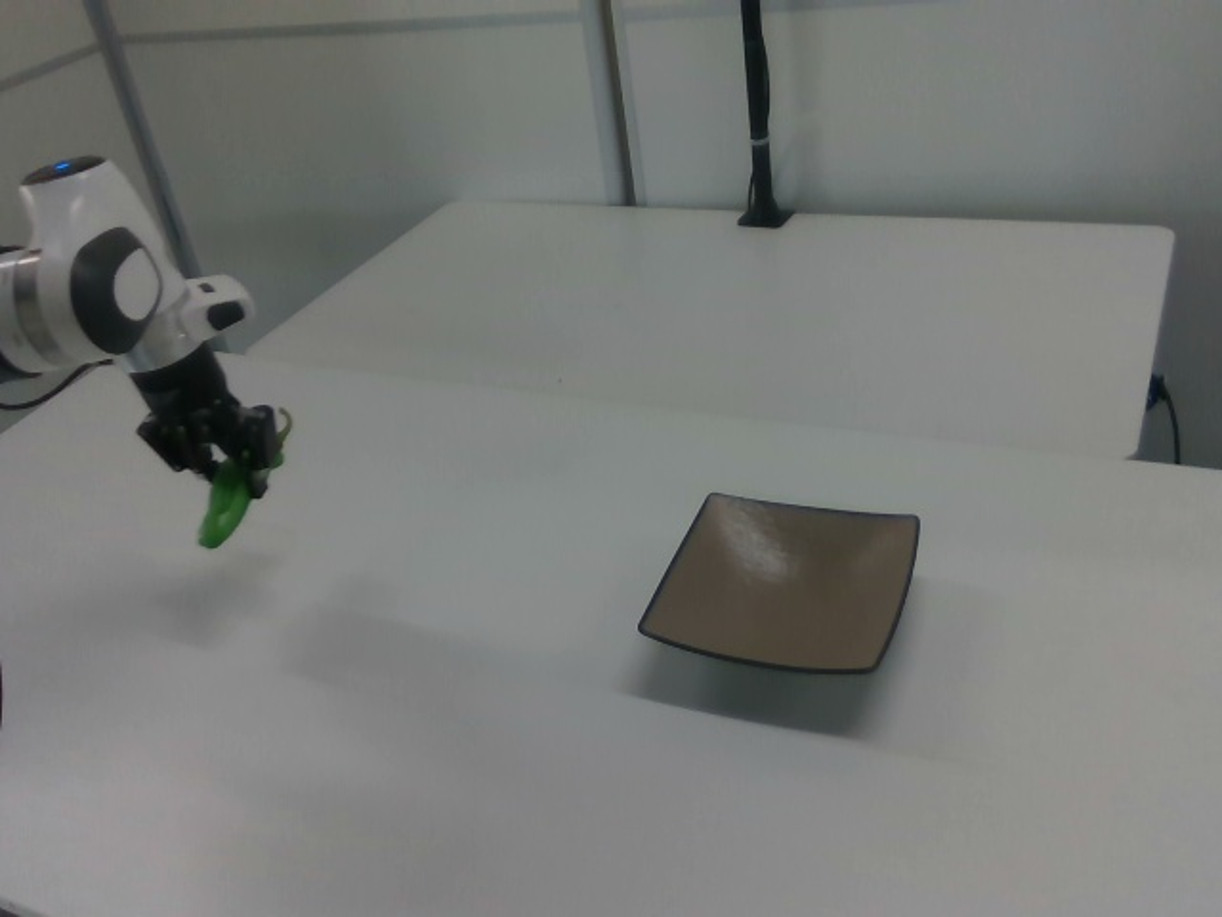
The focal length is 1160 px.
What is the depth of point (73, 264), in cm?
88.1
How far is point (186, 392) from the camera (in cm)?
104.8
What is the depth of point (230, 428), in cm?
109.7
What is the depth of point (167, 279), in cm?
100.3
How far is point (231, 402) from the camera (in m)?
1.09
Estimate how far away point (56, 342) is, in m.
0.89
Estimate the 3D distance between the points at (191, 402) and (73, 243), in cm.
19.9
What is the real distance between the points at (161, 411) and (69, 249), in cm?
20.5
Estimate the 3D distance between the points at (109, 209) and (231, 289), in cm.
13.9
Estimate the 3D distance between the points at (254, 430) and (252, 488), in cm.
8.1
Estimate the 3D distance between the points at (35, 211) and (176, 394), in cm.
19.9
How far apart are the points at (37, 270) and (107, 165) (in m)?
0.12
